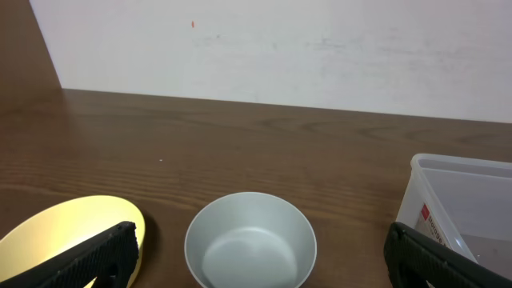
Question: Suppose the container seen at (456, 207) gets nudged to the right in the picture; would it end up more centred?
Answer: No

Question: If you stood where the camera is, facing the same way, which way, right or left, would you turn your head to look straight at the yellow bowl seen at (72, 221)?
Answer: Left

